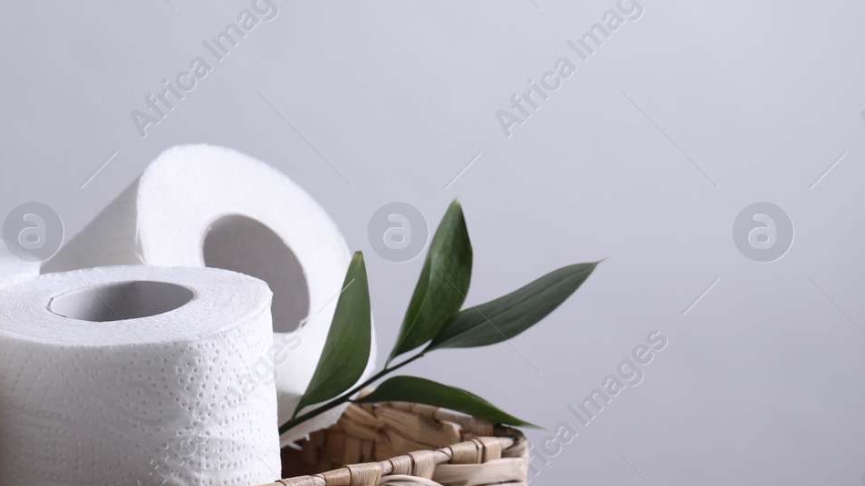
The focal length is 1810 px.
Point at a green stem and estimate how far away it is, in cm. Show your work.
Position in the image: (349, 393)
Opposite edges: (278, 432), (432, 345)
Size in the image = √((432 − 278)² + (432 − 345)²) = 177 px
Real size ≈ 6.2 cm
Depth = focal length × real size ÷ size in the image = 1810 × 6.2 ÷ 177 = 63.4 cm
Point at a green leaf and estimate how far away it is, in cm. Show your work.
Position in the image: (442, 398)
Opposite edges: (380, 384), (539, 427)
Size in the image = √((539 − 380)² + (427 − 384)²) = 165 px
Real size ≈ 5.8 cm
Depth = focal length × real size ÷ size in the image = 1810 × 5.8 ÷ 165 = 63.6 cm
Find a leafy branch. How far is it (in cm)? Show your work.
Position in the image: (428, 330)
Opposite edges: (279, 429), (595, 263)
Size in the image = √((595 − 279)² + (429 − 263)²) = 357 px
Real size ≈ 12.5 cm
Depth = focal length × real size ÷ size in the image = 1810 × 12.5 ÷ 357 = 63.4 cm
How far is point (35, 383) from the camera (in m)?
0.533
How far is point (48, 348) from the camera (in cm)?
52.7
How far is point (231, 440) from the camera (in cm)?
54.0
